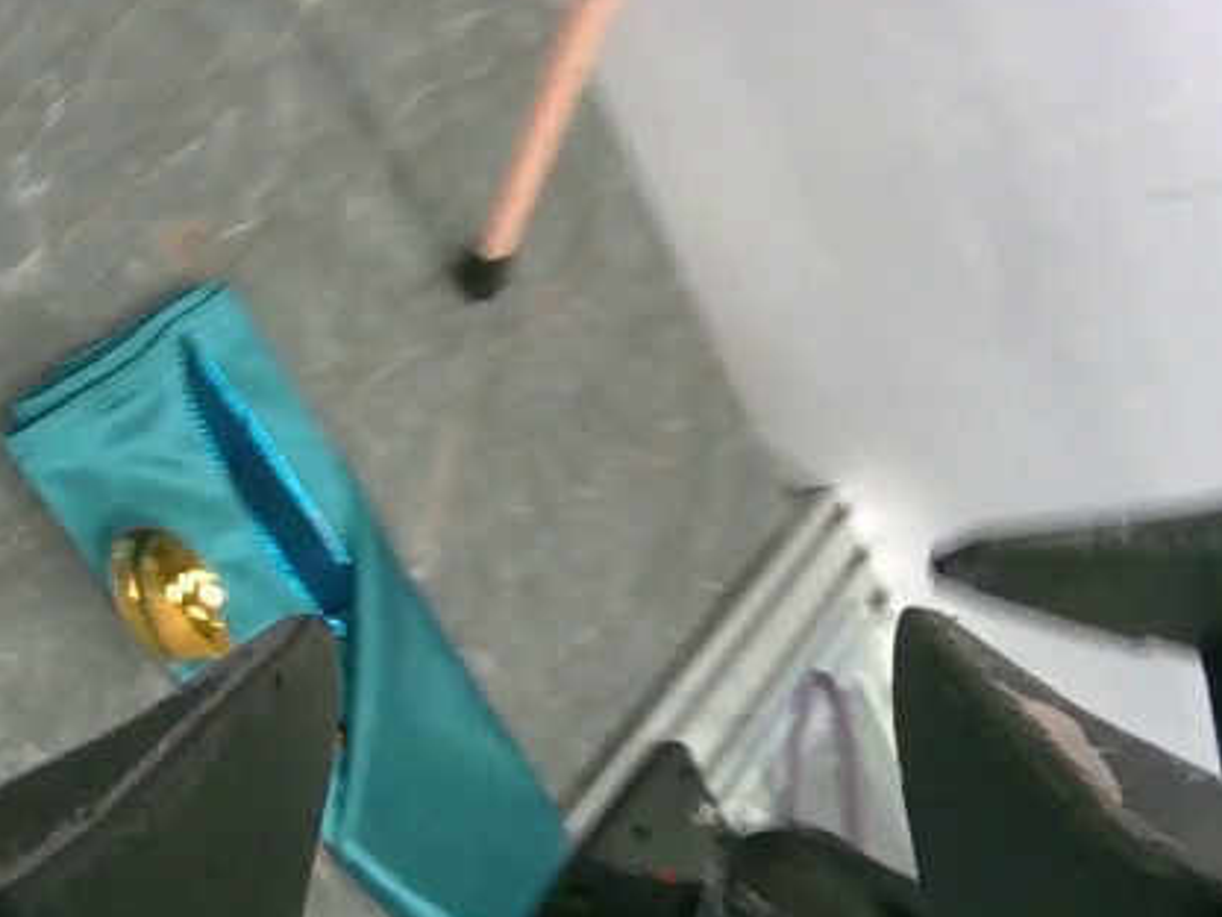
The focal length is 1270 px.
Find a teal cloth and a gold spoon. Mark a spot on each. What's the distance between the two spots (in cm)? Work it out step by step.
Teal cloth: at (168, 436), depth ≈ 40.2 cm
Gold spoon: at (168, 589), depth ≈ 38.9 cm
Difference in the image plane ≈ 4.8 cm
Depth difference = 40.2 - 38.9 = 1.3 cm
Distance = √(difference in the image plane² + depth difference²) = √(4.8² + 1.3²) = 5.0 cm
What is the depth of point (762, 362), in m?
0.69
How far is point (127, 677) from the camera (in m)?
0.39
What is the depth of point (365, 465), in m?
0.48
